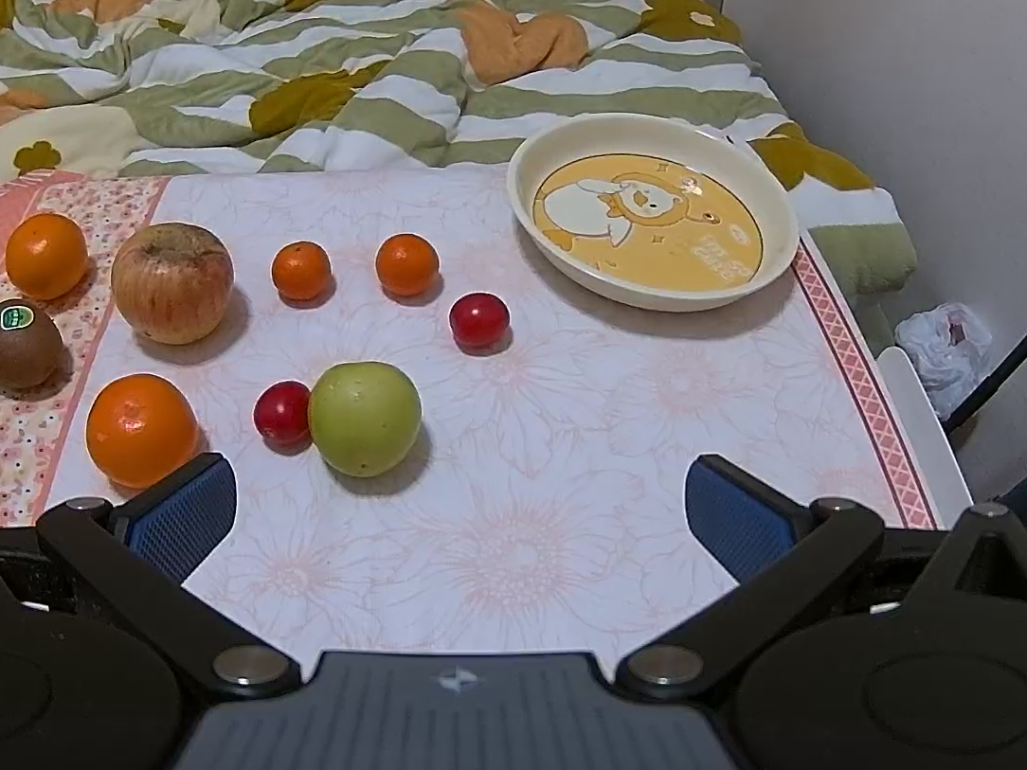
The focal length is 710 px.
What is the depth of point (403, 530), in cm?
31.8
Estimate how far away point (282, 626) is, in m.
0.280
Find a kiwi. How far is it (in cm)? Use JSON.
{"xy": [16, 340], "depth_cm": 34.6}
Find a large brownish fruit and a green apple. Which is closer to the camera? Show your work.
Large brownish fruit: at (173, 272), depth ≈ 35.7 cm
Green apple: at (363, 409), depth ≈ 31.5 cm
Comparison: 31.5 < 35.7
Closer to the camera: green apple
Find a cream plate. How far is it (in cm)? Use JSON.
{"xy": [653, 212], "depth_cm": 48.4}
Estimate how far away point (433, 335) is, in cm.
40.6
